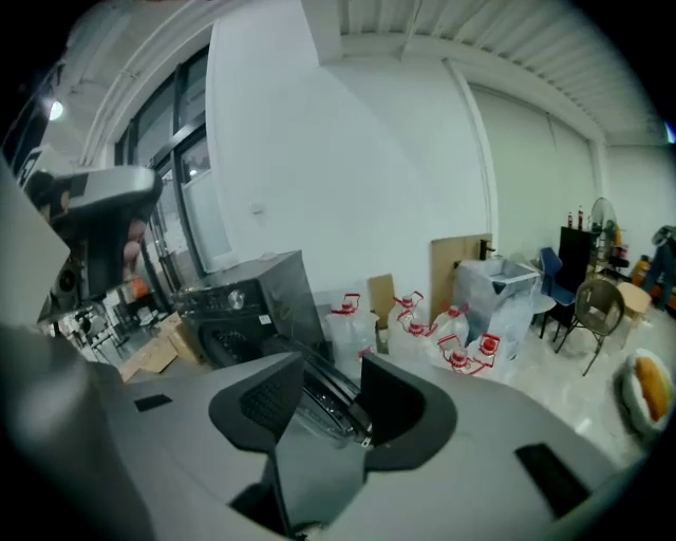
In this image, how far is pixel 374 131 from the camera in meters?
0.892

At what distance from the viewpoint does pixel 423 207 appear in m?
1.036

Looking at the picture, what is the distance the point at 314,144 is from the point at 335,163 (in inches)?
8.60

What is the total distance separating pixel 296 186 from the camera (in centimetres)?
108.2

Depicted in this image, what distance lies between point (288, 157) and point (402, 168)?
2.740ft

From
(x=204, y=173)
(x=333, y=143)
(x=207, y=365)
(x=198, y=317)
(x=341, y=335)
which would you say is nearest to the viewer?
(x=198, y=317)

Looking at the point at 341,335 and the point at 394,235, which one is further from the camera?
the point at 394,235

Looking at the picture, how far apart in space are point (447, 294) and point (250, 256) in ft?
5.756

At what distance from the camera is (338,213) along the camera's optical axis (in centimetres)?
112.0

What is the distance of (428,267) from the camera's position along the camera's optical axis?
1174mm

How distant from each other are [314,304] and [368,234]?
638 millimetres

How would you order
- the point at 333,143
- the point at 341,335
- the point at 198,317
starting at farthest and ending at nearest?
1. the point at 333,143
2. the point at 341,335
3. the point at 198,317

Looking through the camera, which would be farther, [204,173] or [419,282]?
[204,173]

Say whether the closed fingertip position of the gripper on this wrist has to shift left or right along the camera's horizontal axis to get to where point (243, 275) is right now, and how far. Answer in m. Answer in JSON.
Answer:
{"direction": "left", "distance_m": 0.341}

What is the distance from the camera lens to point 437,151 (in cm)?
88.3

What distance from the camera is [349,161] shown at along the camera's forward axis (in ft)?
3.233

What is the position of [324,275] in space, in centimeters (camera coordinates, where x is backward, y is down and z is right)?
(-129.1, 1.0, -7.7)

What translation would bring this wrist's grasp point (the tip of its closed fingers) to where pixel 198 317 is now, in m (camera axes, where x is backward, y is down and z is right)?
(-0.438, 0.132, -0.571)

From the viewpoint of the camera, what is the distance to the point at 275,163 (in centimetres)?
103.0

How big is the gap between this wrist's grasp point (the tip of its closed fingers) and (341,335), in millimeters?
796

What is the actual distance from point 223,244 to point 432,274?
7.195 feet

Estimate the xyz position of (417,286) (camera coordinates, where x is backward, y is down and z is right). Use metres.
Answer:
(-1.236, 0.107, 0.695)

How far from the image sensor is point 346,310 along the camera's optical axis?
0.836 meters

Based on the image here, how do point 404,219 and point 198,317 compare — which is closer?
point 198,317

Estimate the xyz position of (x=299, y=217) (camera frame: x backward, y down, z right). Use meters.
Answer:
(-1.159, -0.433, -0.264)

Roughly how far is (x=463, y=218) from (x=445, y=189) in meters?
0.271

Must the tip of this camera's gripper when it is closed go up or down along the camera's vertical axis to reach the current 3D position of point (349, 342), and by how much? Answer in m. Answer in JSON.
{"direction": "down", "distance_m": 0.324}
